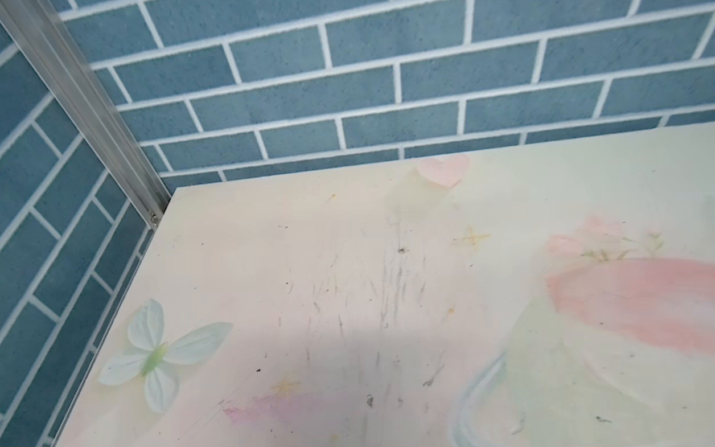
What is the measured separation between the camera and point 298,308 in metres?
0.321

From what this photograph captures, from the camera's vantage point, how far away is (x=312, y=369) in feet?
0.911

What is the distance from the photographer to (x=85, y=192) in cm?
42.7

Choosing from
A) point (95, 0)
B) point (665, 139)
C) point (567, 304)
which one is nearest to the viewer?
point (567, 304)

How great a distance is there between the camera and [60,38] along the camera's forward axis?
1.254 ft

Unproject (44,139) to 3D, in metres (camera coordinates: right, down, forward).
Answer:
(-0.318, -0.077, 0.390)

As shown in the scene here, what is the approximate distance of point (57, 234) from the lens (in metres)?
0.384

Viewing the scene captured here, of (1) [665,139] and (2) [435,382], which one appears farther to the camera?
(1) [665,139]

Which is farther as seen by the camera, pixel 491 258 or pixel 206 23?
pixel 206 23

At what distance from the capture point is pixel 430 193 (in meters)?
0.393

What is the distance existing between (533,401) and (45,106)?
51.0cm

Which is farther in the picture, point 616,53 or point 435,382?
point 616,53

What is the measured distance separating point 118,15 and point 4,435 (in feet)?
1.189

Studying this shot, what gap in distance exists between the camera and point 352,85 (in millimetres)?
405

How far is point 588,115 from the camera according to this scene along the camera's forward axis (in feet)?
1.363

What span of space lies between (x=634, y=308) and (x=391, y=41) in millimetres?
281

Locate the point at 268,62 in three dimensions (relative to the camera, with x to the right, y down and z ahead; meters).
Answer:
(-0.087, -0.137, 0.394)

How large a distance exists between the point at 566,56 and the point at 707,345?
24.6cm

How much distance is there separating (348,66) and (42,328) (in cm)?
37.8

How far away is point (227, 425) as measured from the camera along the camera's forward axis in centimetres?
25.6

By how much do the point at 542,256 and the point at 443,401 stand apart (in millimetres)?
144

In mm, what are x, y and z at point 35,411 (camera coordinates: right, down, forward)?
(-306, 164, 319)

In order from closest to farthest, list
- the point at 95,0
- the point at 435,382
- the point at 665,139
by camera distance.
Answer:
the point at 435,382 → the point at 95,0 → the point at 665,139
